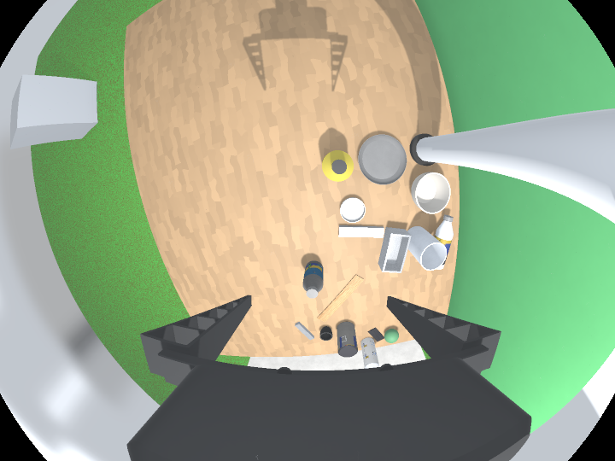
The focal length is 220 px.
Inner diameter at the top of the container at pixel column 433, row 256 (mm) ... 74
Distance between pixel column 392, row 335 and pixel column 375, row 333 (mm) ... 73
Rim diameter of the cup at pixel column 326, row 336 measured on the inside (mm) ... 38
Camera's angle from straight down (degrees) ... 20
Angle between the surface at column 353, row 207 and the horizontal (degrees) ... 0
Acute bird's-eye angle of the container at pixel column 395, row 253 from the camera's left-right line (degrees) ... 86
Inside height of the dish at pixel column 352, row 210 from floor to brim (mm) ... 13
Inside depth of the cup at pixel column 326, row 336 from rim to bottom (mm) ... 32
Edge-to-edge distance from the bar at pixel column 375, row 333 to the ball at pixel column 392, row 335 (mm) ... 14
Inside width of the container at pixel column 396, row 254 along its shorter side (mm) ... 50
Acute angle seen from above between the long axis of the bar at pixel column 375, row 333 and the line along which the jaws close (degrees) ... 50
